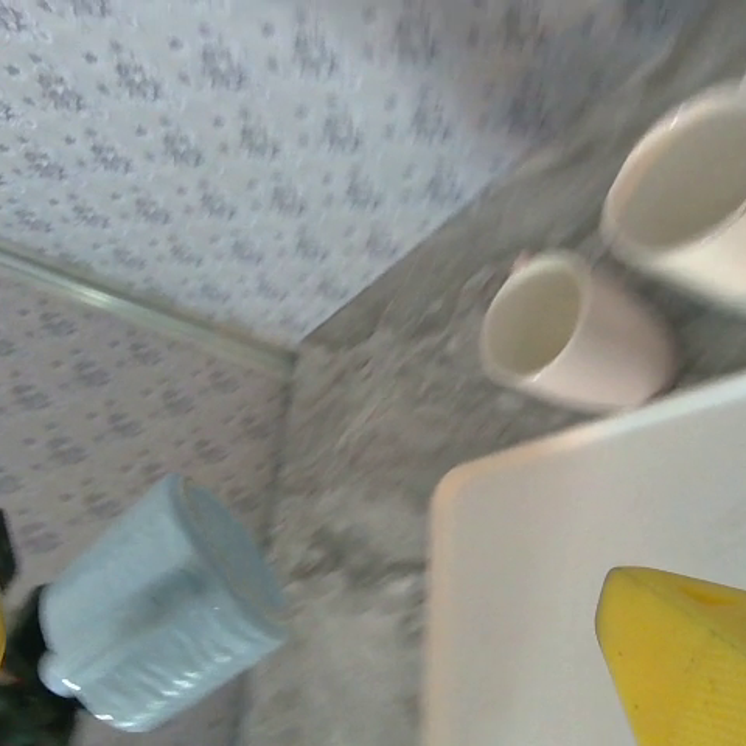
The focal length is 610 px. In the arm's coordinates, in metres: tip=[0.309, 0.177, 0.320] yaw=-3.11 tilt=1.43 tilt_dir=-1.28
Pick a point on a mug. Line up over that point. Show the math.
Mug: pixel (160, 628)
Where the gripper would land: right of the picture
Gap right in the picture ≈ -0.176 m
Gap up in the picture ≈ 0.075 m
Picture right, in the arm's axes = (cos(yaw), sin(yaw)) = (cos(-3.11), sin(-3.11)) = (-1.000, -0.032)
Picture up, in the arm's axes = (-sin(yaw), cos(yaw)) = (0.032, -1.000)
Move = gap right × picture right + gap up × picture up = -0.176 × (-1.000, -0.032) + 0.075 × (0.032, -1.000) = (0.178, -0.069) m
New position = tip + move = (0.309, 0.177) + (0.178, -0.069) = (0.487, 0.108) m
Distance to move = √(0.178² + (-0.069)²) = 0.191 m
Already lined up (within 0.02 m)? 0.191 ≥ 0.02, so no
